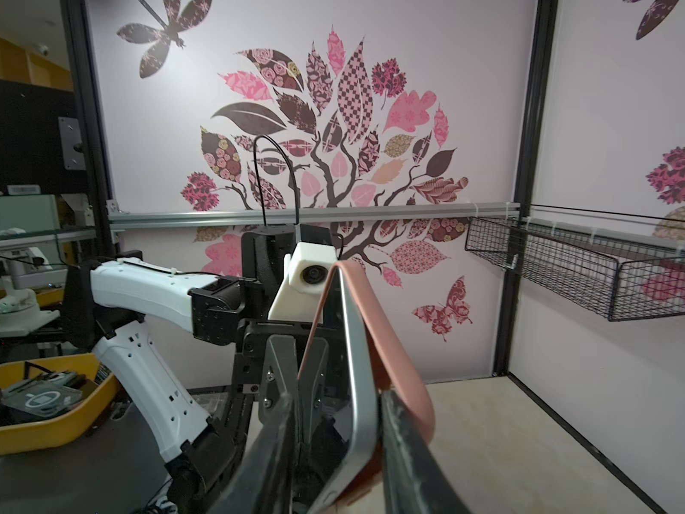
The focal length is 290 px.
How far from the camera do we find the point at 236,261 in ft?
2.326

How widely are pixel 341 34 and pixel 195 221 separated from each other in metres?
0.519

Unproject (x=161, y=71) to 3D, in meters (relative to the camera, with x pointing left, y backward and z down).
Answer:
(0.390, -0.590, -0.374)

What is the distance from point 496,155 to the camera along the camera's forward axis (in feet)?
2.494

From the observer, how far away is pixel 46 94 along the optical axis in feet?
2.006

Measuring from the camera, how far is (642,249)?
526 millimetres

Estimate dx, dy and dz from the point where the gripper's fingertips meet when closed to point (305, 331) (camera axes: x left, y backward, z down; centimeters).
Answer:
(2.8, -14.6, 1.1)

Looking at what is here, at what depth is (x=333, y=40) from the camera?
0.633 meters

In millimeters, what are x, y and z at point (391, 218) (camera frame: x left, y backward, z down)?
(-122, -731, -93)

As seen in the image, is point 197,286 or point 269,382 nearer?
point 269,382

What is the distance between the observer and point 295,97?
647 millimetres

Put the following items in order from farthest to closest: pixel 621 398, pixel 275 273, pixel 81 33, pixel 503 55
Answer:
pixel 503 55
pixel 621 398
pixel 81 33
pixel 275 273

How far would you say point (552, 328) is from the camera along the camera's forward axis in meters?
0.748

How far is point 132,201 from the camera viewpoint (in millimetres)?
637

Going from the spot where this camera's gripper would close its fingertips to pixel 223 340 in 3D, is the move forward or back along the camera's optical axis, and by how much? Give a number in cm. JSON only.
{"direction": "forward", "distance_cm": 22.5}

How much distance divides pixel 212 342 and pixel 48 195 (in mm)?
692

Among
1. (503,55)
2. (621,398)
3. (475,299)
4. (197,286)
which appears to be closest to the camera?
(197,286)

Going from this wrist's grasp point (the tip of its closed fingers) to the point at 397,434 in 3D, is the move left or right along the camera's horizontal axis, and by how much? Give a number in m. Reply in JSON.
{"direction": "right", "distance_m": 0.018}

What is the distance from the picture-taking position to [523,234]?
78.1 centimetres

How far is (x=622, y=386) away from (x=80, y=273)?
37.81 inches

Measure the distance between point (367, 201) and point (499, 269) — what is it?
43.7 cm

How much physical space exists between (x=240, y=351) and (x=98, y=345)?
31.6cm

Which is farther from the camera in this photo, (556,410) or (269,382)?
(556,410)

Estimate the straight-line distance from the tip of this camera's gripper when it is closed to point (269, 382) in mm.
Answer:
141

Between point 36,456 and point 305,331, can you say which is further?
point 36,456

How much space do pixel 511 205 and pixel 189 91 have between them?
824mm

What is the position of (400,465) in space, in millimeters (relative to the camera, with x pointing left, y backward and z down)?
(-13, -69, 45)
